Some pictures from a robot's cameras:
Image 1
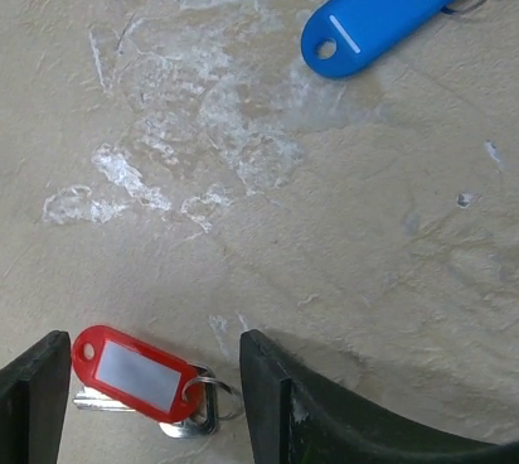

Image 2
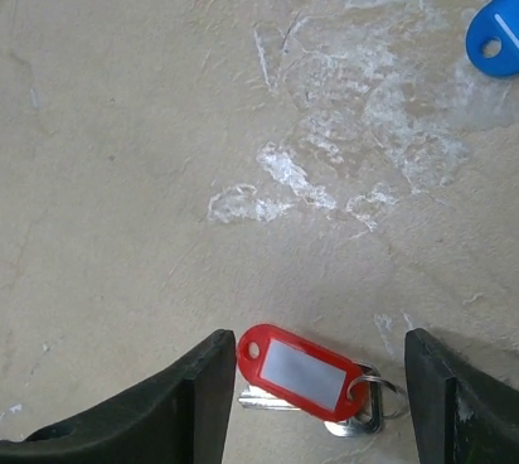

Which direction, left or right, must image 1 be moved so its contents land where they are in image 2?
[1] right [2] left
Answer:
[1] right
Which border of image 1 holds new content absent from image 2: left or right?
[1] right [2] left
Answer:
[1] right
